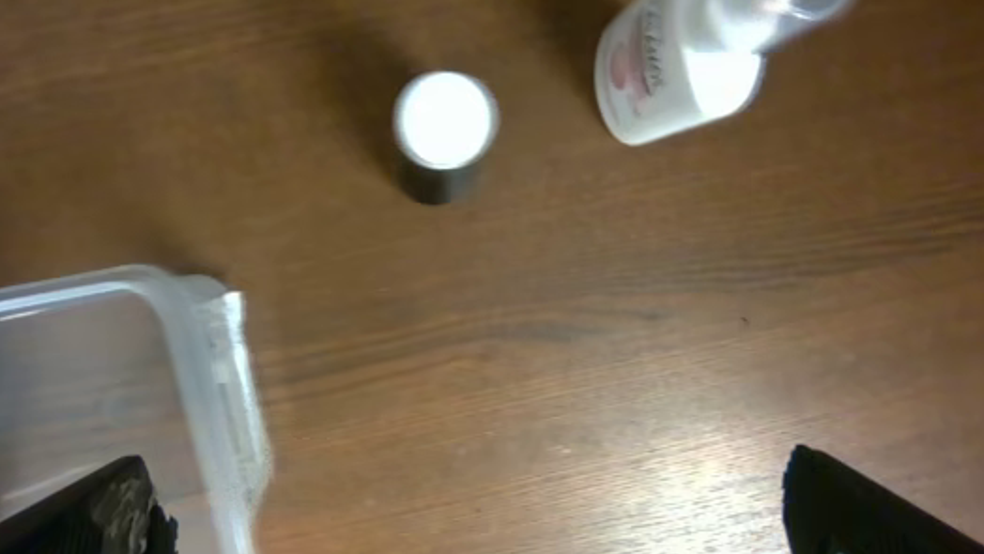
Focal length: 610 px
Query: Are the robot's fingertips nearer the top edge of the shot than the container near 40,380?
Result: No
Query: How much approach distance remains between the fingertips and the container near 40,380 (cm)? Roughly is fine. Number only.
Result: 18
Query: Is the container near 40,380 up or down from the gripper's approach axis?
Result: down
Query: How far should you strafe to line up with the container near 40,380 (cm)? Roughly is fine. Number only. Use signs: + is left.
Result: 20
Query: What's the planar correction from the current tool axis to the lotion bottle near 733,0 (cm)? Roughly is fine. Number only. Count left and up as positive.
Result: -9, 7
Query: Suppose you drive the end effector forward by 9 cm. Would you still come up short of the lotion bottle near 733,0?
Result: Yes
